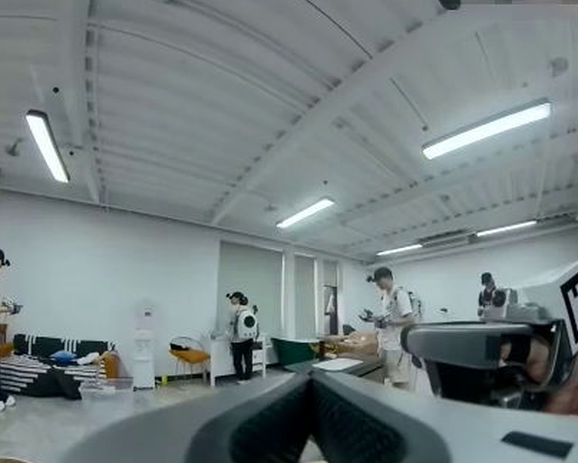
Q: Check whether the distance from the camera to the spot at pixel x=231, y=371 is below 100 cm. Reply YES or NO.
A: NO
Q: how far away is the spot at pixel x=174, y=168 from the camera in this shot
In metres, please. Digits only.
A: 2.501
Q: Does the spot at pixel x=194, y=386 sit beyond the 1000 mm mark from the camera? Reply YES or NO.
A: YES
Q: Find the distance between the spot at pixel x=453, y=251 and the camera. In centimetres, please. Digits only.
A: 423.3
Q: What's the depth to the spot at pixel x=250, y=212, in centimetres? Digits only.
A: 373.9
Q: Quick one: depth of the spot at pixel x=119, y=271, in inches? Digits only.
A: 108.7
